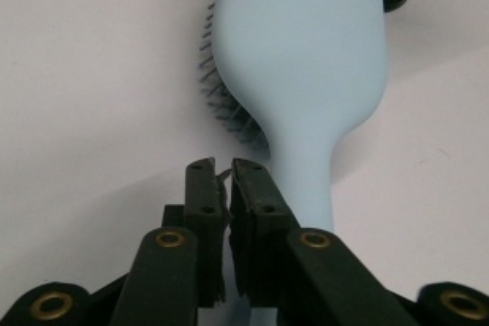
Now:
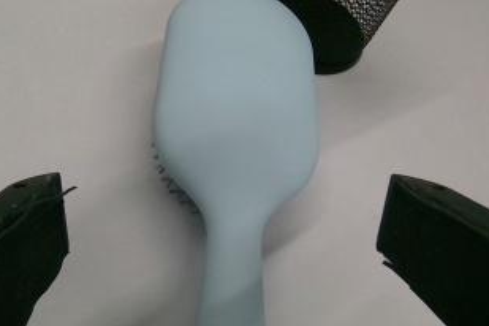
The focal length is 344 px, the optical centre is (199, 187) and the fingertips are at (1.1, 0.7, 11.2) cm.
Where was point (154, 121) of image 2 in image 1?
[214, 39]
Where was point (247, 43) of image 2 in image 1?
out of view
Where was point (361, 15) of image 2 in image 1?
out of view
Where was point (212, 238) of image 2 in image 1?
[280, 159]
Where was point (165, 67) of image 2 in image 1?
out of view
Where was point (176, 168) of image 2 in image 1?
[240, 85]
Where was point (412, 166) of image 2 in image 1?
[458, 113]
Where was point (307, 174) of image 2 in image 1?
[375, 103]
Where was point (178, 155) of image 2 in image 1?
[242, 71]
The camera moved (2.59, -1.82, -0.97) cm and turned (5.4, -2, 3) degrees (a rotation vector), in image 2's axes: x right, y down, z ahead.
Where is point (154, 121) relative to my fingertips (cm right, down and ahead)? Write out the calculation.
Match in image 1: (214, 39)
Lens distortion: small
Without the rotation = (214, 39) rotated by (-5.4, 2, -3) degrees = (219, 75)
Parallax in x = 219 - 154 = 65 px
Pixels from centre = 219 - 199 = 20 px
Depth = (focal length · move right - pixels from centre · move ahead) / parallax = (344 · 2.59 - 20 · (-0.97)) / 65 = (890.96 - (-19.4)) / 65 = 910.36 / 65 = 14.0 cm
Right of the camera = (x - centre x) · depth / focal length = (154 - 199) · 14.0 / 344 = -1.8 cm
Down from the camera = (y - centre y) · depth / focal length = (121 - 187) · 14.0 / 344 = -2.7 cm
From the fingertips = (right, down, depth) - fingertips = (-1.8, -2.7, 14.0) - (1.1, 0.7, 11.2) = (-2.9, -3.4, 2.8) cm
Between the fingers? no
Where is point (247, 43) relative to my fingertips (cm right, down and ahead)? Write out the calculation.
Match in image 1: out of view, so can't triangulate
Depth by eye ≈ 14.9 cm
Right of the camera = (x - centre x) · depth / focal length = (247 - 199) · 14.9 / 344 = 2.1 cm
Down from the camera = (y - centre y) · depth / focal length = (43 - 187) · 14.9 / 344 = -6.2 cm
From the fingertips = (right, down, depth) - fingertips = (2.1, -6.2, 14.9) - (1.1, 0.7, 11.2) = (1.0, -6.9, 3.7) cm
Between the fingers? no
